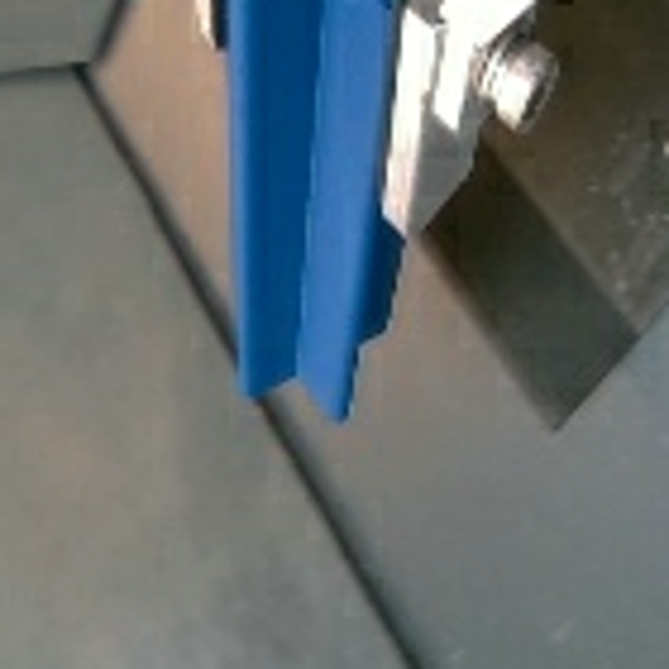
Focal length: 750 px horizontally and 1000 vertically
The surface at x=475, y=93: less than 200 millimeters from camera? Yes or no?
yes
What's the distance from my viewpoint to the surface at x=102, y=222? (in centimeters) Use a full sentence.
Seen from the camera, the surface at x=102, y=222 lies at a depth of 39.5 centimeters.
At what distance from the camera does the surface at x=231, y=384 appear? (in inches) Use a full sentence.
Relative to the camera, the surface at x=231, y=384 sits at a depth of 14.6 inches.
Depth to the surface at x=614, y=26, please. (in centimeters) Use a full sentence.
The estimated depth of the surface at x=614, y=26 from the camera is 25.2 centimeters.
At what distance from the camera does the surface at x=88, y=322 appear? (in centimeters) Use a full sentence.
The surface at x=88, y=322 appears at a camera distance of 37.9 centimeters.
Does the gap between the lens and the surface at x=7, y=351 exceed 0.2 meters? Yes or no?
yes
